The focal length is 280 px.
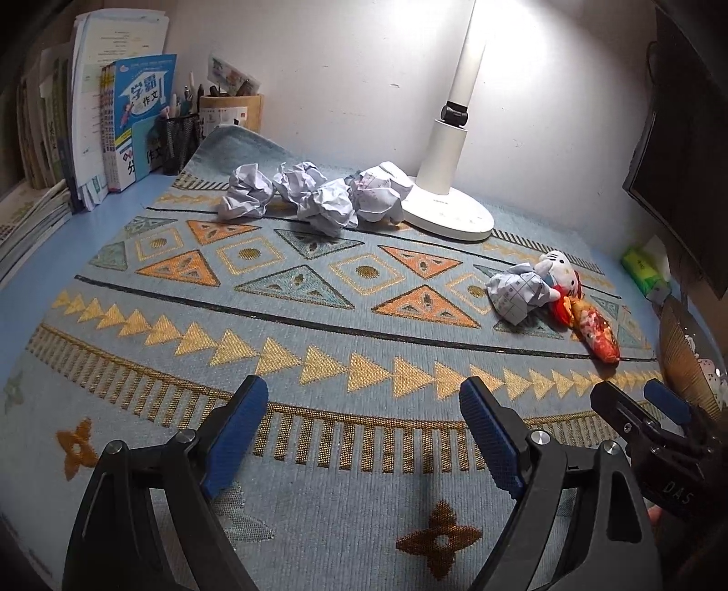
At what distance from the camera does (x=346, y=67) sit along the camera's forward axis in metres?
0.29

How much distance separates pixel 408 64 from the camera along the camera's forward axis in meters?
0.28

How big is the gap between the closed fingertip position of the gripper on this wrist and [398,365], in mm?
41

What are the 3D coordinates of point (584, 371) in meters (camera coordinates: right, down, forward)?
(0.199, 0.061, 0.184)

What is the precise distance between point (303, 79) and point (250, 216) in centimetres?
24.7

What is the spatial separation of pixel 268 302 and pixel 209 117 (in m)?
0.29

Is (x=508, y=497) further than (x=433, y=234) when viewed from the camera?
No

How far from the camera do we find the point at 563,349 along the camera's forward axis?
20.0cm

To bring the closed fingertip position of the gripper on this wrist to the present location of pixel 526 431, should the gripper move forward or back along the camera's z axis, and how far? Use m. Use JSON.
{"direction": "back", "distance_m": 0.059}

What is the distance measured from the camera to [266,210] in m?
0.27

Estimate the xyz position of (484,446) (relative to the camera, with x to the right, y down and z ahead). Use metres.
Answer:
(0.045, 0.052, 0.085)

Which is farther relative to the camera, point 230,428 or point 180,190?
point 180,190

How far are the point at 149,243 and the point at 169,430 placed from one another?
186 millimetres

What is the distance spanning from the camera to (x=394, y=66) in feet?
0.94

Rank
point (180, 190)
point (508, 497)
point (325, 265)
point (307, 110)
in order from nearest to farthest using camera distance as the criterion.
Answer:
point (508, 497) → point (325, 265) → point (180, 190) → point (307, 110)

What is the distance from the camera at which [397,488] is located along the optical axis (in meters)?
0.11

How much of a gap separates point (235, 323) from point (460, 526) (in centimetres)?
17.3

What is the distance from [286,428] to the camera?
0.409 feet

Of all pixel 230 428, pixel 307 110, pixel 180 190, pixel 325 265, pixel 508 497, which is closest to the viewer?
pixel 230 428

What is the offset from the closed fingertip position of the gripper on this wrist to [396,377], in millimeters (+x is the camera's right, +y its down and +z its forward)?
(21, 8, 28)

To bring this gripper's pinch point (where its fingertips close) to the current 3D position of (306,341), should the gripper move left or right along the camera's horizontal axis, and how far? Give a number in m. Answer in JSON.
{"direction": "left", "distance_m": 0.032}

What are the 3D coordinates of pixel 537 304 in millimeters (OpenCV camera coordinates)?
(150, 1, 205)

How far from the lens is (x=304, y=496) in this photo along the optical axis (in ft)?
0.34

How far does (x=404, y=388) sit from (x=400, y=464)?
0.04 metres

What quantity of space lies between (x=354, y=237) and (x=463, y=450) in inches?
7.97

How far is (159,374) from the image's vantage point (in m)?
0.13

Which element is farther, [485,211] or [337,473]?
[485,211]
